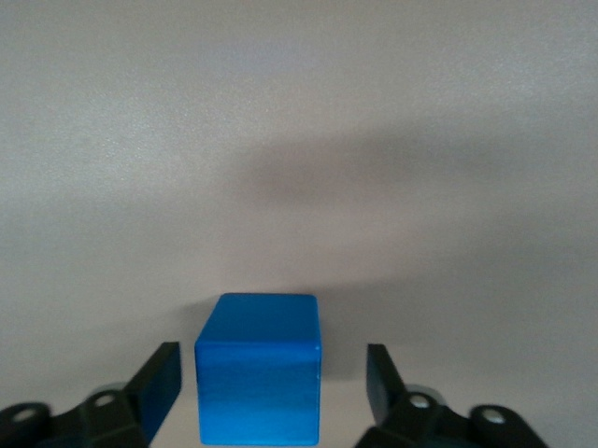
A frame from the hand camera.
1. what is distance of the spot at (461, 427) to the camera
about 10.3 cm
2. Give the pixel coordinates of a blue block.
(260, 378)
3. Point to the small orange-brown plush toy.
I can't spot any small orange-brown plush toy.
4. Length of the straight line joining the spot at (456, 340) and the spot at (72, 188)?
about 20.7 cm
